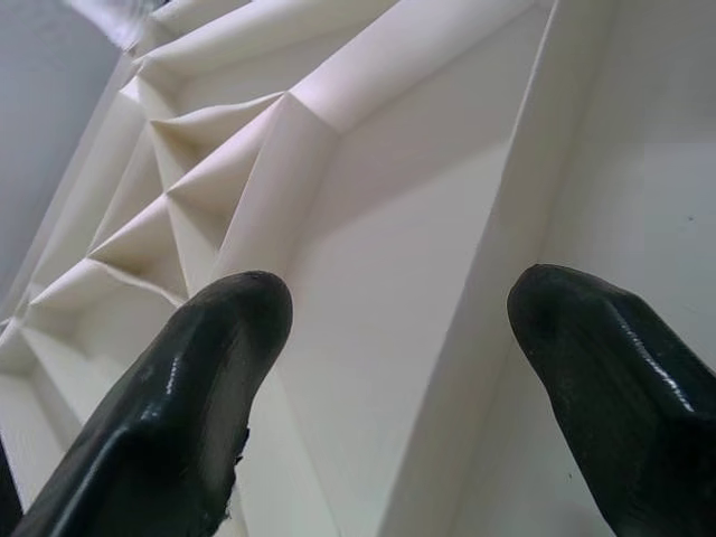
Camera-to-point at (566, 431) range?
Approx. 7.8 cm
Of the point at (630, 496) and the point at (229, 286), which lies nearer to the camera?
The point at (630, 496)
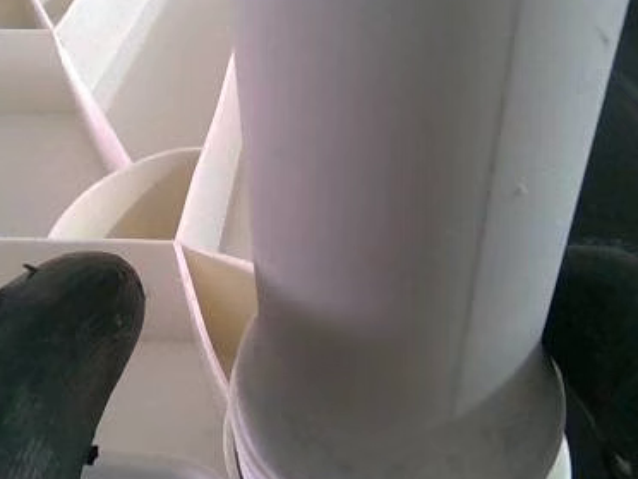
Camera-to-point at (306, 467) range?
Approx. 8.6 cm
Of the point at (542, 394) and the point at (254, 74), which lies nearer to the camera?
The point at (254, 74)
